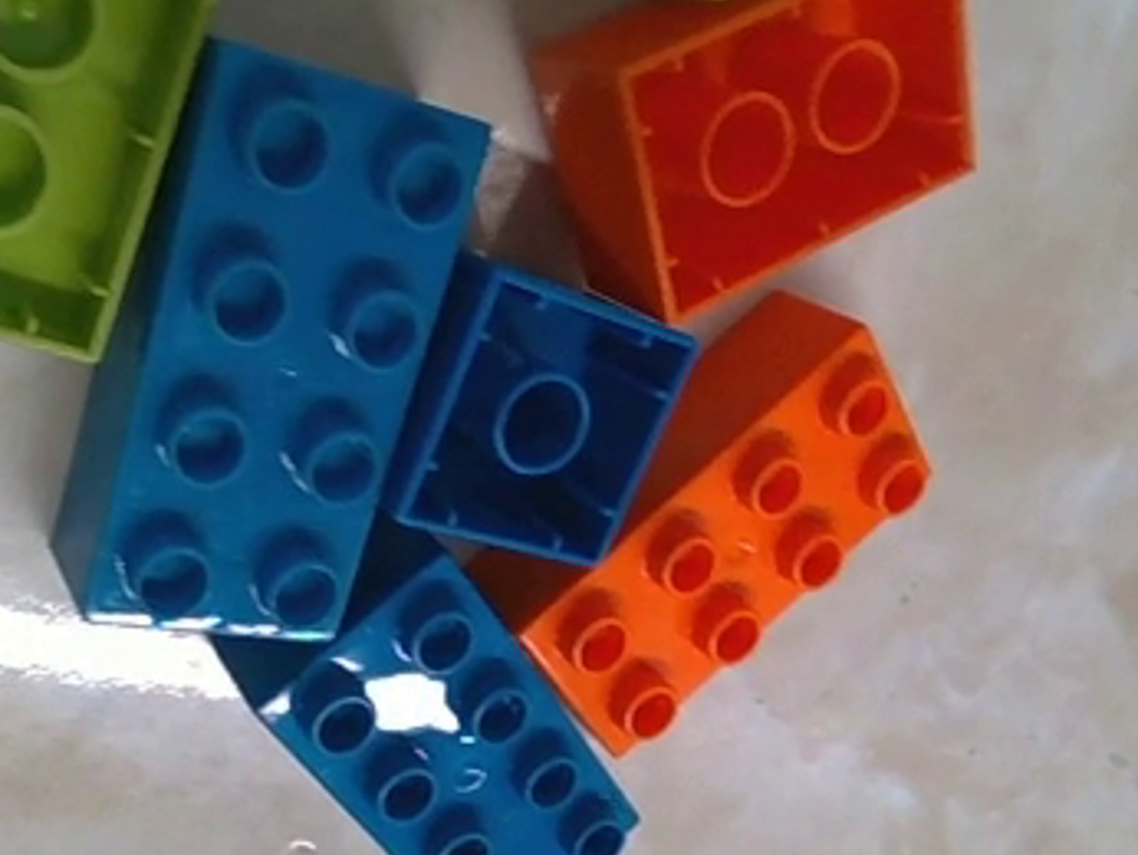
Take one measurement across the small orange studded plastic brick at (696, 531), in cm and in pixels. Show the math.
Physical size: about 6.2 cm
Endpoints: (544, 669), (883, 363)
Size in pixels = sqrt((883 - 544)^2 + (669 - 363)^2) = 457 px
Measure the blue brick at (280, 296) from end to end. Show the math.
Physical size: about 6.2 cm
Endpoints: (176, 627), (350, 79)
Size in pixels = sqrt((350 - 176)^2 + (627 - 79)^2) = 575 px
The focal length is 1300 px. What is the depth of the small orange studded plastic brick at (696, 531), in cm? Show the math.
Depth = focal length * physical size / size in pixels = 1300 * 6.2 / 457 = 17.6 cm
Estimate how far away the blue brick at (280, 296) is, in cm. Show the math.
Depth = focal length * physical size / size in pixels = 1300 * 6.2 / 575 = 14.0 cm
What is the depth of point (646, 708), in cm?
18.6
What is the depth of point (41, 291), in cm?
13.6
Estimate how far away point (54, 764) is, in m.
0.173
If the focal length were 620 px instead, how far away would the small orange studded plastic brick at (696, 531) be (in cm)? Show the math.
Depth = focal length * physical size / size in pixels = 620 * 6.2 / 457 = 8.4 cm
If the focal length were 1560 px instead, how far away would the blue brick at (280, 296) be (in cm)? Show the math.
Depth = focal length * physical size / size in pixels = 1560 * 6.2 / 575 = 16.8 cm
